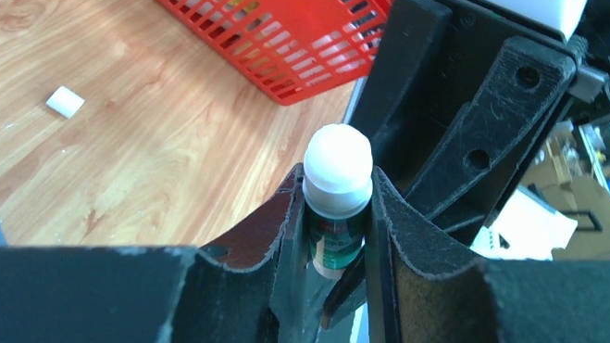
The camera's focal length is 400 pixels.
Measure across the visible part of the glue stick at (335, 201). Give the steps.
Actual size: about 1.7 cm
Endpoints: (306, 201), (368, 201)
Apparent size = 368 - 306 = 62 px
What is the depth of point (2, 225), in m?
0.28
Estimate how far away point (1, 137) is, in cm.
30.0
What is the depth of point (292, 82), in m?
0.53
